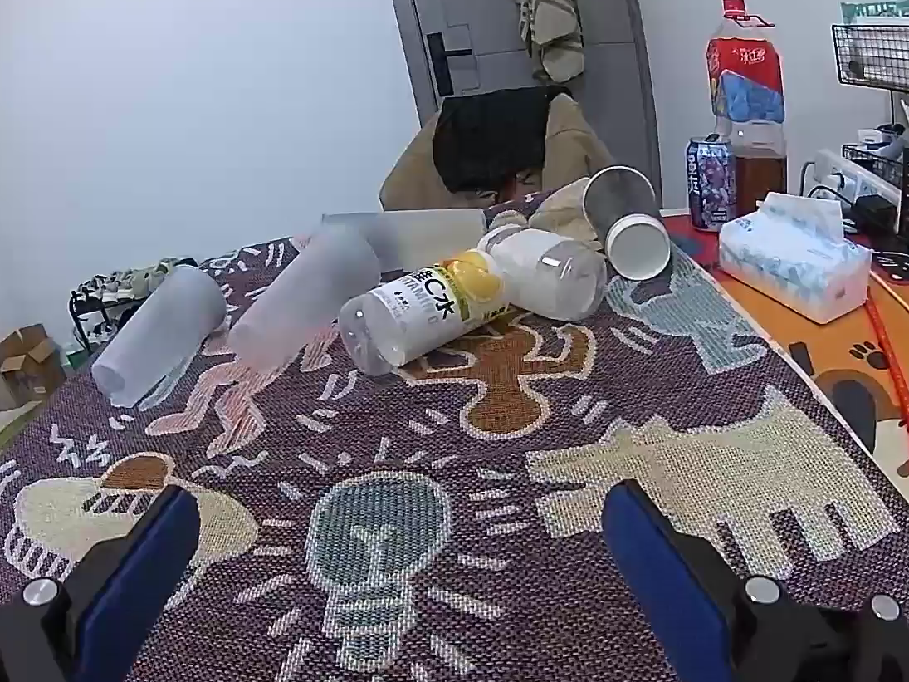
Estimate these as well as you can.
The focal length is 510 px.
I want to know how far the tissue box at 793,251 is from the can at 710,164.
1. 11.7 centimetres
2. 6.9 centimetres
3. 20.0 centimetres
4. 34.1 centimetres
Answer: 3
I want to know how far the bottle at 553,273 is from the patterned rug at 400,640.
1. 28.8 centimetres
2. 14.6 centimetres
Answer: 1
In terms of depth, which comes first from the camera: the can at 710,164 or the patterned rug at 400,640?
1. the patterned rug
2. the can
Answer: 1
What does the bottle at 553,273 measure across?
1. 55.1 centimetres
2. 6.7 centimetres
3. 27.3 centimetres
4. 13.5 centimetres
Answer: 2
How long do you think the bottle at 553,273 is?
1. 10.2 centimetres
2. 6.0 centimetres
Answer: 1
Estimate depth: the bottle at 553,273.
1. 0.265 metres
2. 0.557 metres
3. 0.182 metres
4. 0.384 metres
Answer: 4
